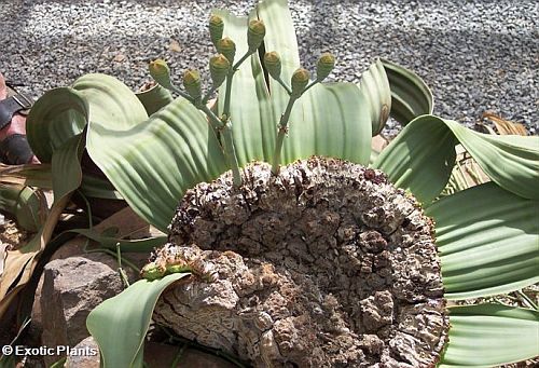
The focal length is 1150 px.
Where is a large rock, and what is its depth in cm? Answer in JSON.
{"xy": [73, 297], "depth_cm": 120.1}
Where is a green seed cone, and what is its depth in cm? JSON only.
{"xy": [219, 69], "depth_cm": 107.7}
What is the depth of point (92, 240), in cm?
129.7
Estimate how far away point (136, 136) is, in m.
1.22
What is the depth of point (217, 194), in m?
1.16
